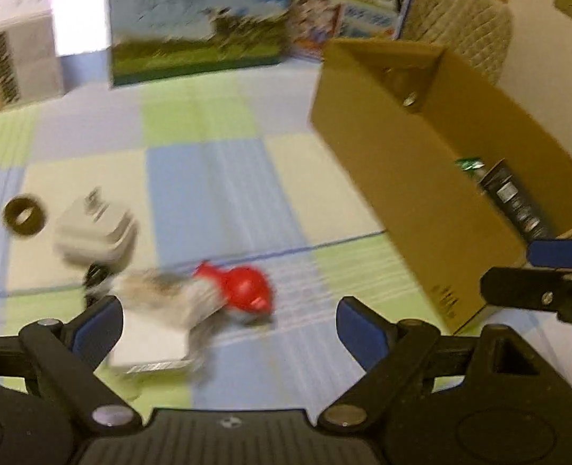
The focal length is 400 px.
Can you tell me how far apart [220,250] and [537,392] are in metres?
0.328

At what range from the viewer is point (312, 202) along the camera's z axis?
436 mm

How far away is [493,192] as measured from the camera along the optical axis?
0.415 metres

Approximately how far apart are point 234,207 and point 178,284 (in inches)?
5.86

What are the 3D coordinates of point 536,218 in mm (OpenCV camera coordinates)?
(281, -10, 378)

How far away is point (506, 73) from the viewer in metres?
0.887

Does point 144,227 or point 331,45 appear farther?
point 331,45

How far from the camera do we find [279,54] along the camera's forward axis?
60.5 cm

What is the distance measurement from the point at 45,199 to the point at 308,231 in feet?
0.915

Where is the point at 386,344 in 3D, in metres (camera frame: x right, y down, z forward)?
(0.028, 0.030, 0.103)

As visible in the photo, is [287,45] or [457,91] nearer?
[457,91]

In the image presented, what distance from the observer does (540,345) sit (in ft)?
1.198

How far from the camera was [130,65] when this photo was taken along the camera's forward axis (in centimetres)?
48.8

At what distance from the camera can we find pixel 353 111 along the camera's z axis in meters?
0.428

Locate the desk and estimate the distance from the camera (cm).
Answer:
(188, 165), 43.4 cm

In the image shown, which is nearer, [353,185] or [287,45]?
[353,185]

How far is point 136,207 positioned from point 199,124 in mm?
159

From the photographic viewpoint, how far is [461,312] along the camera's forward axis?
33.7cm
